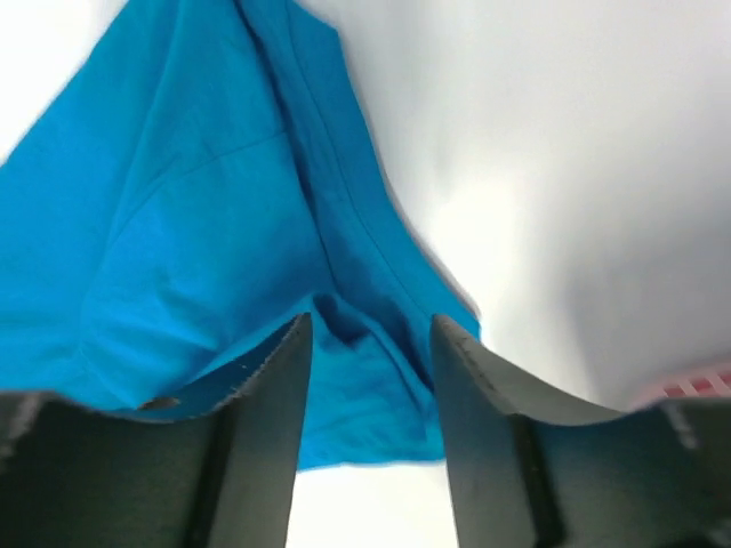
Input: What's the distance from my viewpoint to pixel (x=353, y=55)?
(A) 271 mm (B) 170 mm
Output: B
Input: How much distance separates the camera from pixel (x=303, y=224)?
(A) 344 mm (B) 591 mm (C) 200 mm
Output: C
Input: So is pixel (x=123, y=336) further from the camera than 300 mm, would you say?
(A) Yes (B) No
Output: B
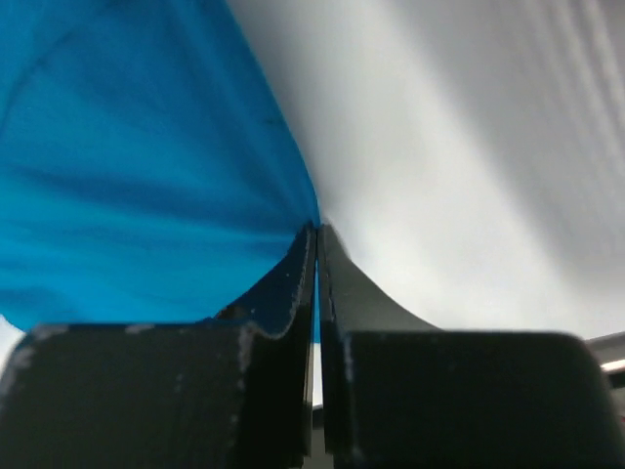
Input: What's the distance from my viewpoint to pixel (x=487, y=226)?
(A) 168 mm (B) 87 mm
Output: A
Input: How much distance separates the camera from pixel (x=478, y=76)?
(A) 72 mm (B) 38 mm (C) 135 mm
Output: C
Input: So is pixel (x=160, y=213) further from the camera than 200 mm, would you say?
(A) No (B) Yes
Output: A
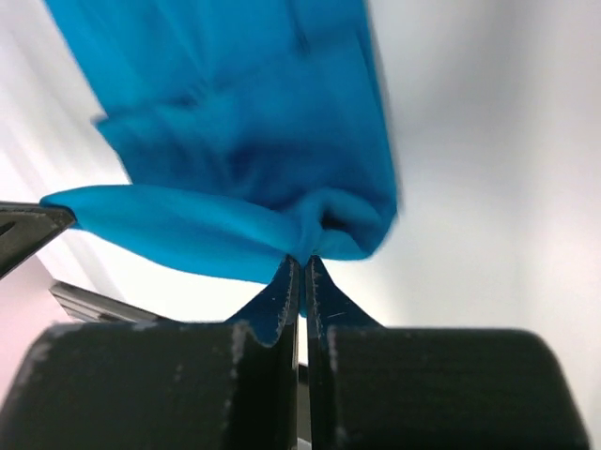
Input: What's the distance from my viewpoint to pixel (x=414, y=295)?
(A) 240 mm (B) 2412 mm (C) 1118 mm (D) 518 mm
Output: A
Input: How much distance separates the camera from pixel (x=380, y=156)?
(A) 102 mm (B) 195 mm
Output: B
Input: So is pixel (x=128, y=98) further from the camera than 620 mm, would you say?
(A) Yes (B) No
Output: B
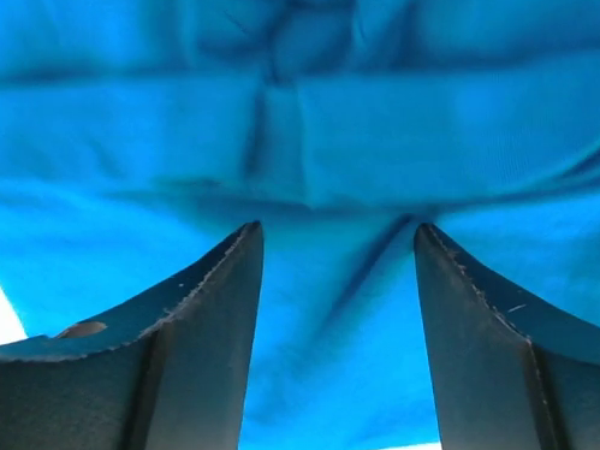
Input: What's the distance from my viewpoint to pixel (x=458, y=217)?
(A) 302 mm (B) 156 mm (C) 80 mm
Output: B
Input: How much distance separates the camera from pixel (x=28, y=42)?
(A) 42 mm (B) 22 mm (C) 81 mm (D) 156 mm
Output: D
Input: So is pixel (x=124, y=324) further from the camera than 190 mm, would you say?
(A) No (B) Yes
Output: A
